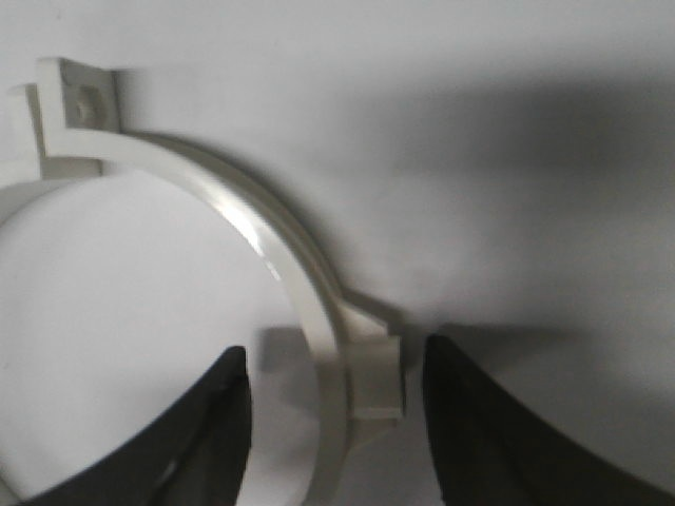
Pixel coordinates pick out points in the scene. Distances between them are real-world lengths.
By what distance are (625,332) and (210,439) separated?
9.1 centimetres

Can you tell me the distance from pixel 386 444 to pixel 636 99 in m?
0.096

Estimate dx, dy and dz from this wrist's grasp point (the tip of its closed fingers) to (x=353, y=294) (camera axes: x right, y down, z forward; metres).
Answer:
(0.002, -0.019, 0.007)

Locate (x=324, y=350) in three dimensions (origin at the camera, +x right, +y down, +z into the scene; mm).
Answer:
(-2, 23, 109)

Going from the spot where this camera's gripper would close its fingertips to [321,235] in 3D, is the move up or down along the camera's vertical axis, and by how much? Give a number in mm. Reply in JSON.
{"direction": "up", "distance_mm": 33}

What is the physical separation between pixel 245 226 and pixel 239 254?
23mm

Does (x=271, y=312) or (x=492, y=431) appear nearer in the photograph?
(x=492, y=431)

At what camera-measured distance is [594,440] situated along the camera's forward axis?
0.120 m

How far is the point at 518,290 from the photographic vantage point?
0.388 ft

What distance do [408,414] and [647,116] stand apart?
0.085m

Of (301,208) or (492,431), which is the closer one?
(492,431)

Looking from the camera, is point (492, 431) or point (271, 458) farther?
point (271, 458)

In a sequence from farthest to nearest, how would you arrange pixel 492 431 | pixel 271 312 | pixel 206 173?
pixel 271 312 → pixel 206 173 → pixel 492 431

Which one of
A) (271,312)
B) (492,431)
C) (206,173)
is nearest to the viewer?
(492,431)

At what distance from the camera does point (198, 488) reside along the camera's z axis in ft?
0.242

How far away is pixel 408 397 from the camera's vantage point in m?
0.126

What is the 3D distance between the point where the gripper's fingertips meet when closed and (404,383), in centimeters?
1.4

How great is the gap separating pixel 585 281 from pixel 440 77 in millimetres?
55

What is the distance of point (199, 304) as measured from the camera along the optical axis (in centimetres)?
13.2

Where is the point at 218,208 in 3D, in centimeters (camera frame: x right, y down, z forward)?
(-2.4, -0.7, 10.8)

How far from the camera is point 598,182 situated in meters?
0.113

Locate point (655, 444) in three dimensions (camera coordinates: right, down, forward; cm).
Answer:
(7.3, 4.6, 11.8)

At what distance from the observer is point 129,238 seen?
13.2 centimetres

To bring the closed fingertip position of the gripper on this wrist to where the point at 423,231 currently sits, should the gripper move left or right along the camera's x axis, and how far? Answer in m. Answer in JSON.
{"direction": "right", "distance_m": 0.018}

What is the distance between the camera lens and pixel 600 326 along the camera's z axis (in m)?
0.117

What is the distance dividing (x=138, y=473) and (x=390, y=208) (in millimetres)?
75

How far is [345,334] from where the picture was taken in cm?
11.4
